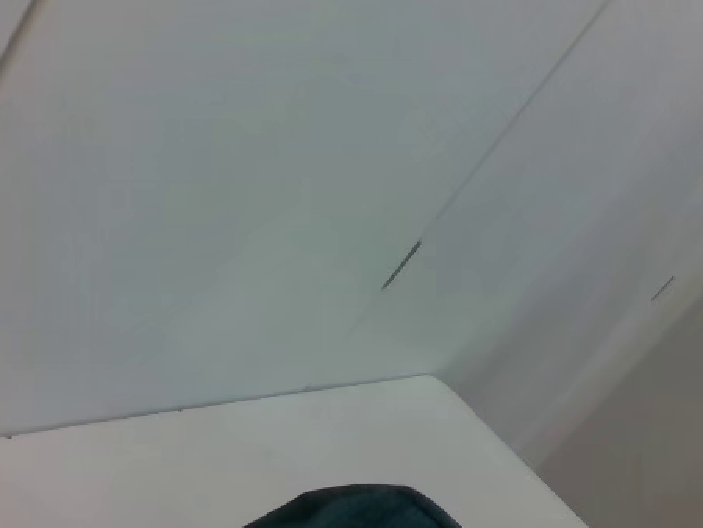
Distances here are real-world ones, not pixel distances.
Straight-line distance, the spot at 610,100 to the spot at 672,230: 45 centimeters.
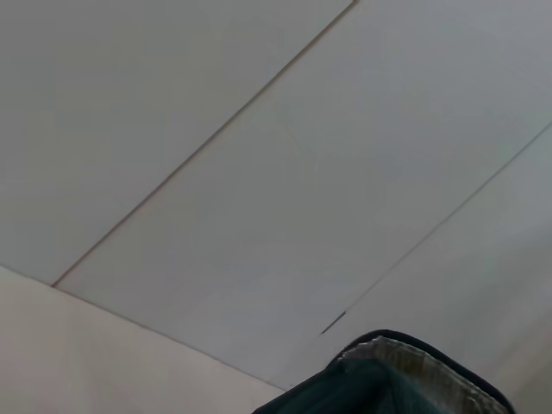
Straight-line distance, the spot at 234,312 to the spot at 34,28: 37 centimeters.
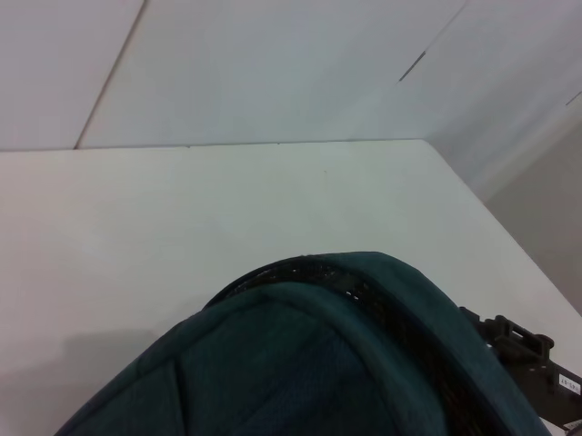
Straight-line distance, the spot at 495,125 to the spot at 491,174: 39 centimeters.
